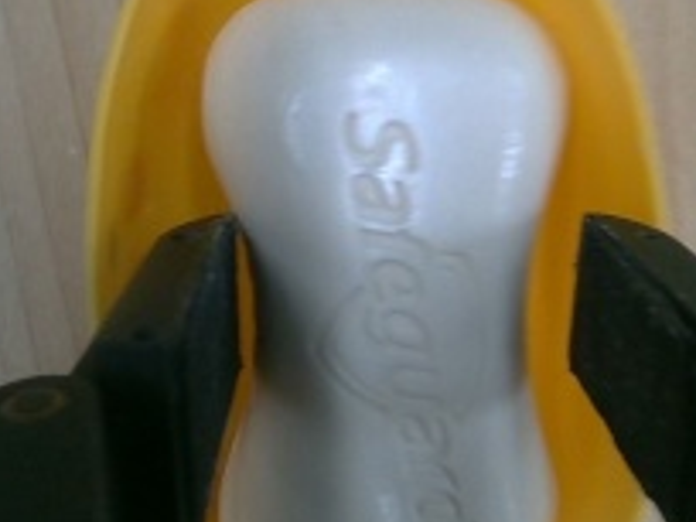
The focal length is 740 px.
The yellow oval dish at column 141, row 168 — depth? Answer: approximately 13.2 centimeters
Compare the depth of the white soap bar at column 390, row 301 and pixel column 636, row 168. Which is farther? Answer: pixel column 636, row 168
What's the z-distance of pixel column 394, row 417 from the camera? Answer: approximately 8.7 centimeters
